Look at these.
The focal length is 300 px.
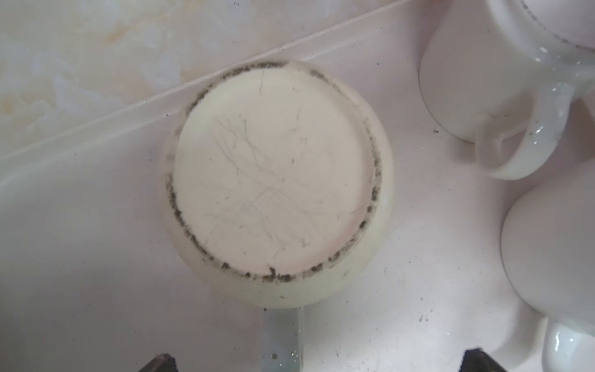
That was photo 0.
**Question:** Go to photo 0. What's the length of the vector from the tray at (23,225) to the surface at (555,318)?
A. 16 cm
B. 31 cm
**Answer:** B

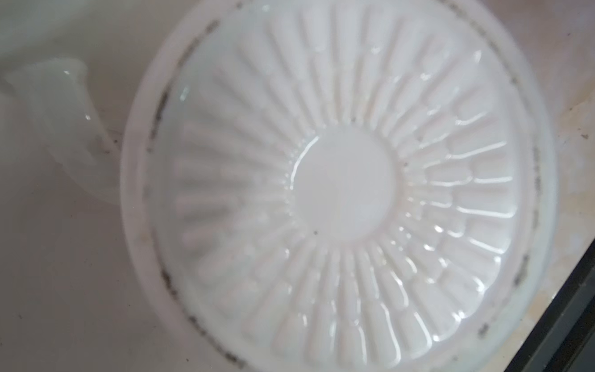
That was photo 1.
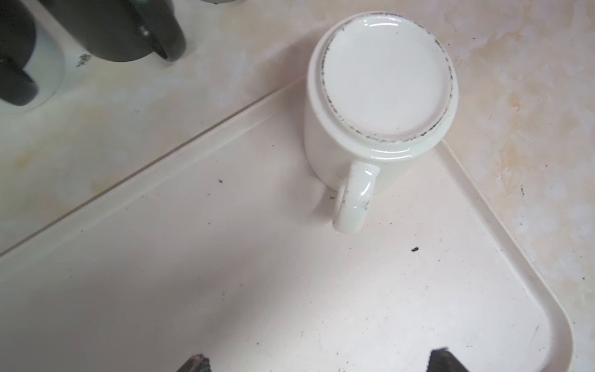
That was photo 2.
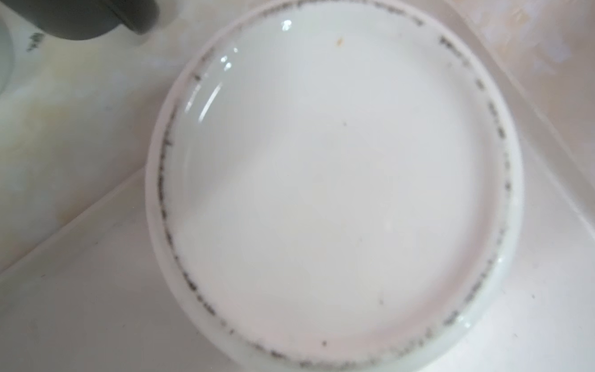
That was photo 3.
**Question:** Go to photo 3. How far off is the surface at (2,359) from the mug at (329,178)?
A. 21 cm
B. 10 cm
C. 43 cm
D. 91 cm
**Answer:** A

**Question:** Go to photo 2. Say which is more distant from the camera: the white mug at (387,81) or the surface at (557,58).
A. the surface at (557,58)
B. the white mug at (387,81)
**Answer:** A

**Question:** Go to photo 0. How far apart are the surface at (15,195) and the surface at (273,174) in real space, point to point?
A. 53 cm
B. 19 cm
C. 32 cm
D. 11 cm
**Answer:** B

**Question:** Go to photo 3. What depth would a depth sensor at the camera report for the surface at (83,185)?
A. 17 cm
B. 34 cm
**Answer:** A

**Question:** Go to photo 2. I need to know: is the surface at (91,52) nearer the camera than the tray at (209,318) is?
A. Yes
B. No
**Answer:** B

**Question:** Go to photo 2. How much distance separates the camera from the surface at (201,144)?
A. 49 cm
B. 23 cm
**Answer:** B

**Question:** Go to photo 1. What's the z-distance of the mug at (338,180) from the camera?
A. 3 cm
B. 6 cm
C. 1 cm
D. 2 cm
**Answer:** B

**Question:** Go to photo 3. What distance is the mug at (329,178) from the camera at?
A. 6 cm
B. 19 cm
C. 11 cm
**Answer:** A

